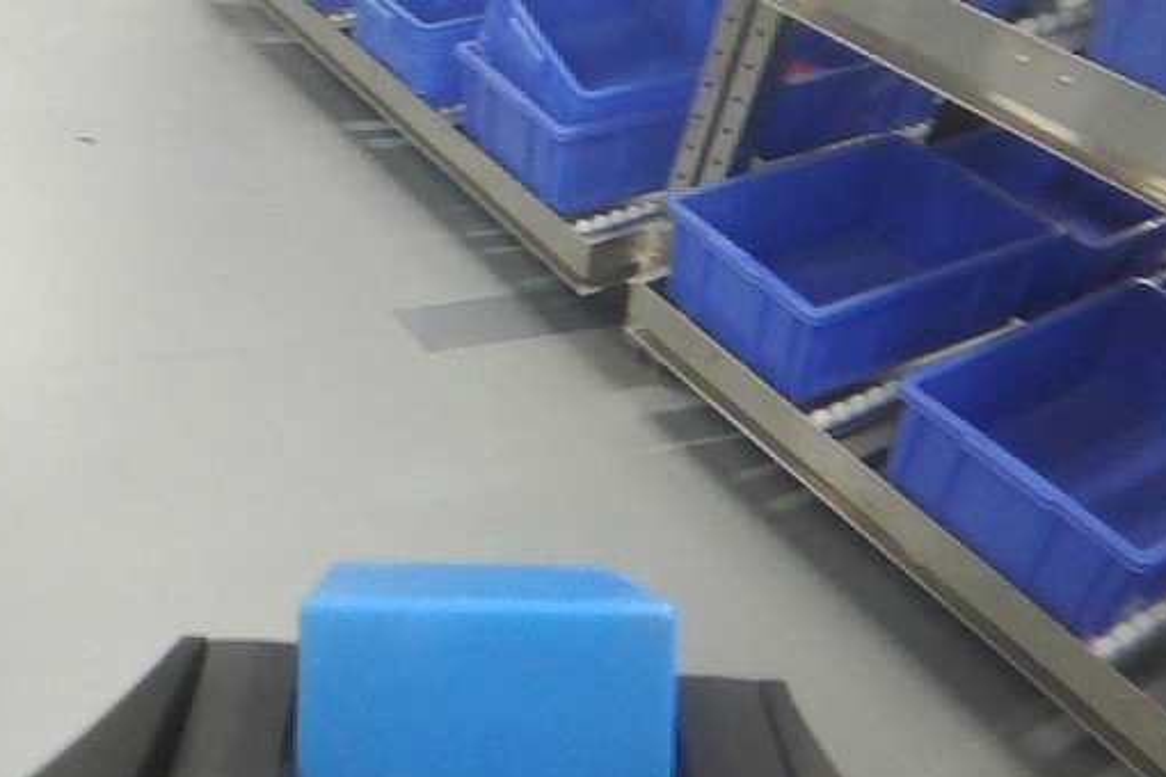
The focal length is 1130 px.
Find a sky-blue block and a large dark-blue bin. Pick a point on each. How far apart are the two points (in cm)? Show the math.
Sky-blue block: at (488, 709), depth: about 10.9 cm
Large dark-blue bin: at (1057, 444), depth: about 153.8 cm
Difference in the image plane: about 81.5 cm
Depth difference = 153.8 - 10.9 = 142.9 cm
Straight-line distance = sqrt(difference in the image plane^2 + depth difference^2) = sqrt(81.5^2 + 142.9^2) = 164.5 cm
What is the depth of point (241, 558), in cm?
145.8
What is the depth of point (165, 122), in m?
2.354
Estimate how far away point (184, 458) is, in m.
1.580
